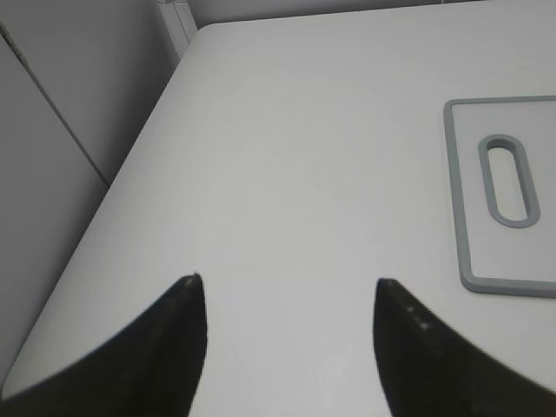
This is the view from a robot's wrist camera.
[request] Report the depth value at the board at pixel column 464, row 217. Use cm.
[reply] 37.3 centimeters
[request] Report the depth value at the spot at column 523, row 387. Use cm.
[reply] 6.8 centimeters
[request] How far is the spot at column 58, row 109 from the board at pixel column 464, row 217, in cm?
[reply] 40.5 centimeters
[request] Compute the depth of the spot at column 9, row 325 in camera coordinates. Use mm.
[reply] 364 millimeters
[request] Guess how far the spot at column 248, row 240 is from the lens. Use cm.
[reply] 40.6 centimeters
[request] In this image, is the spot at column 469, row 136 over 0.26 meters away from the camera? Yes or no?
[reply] yes
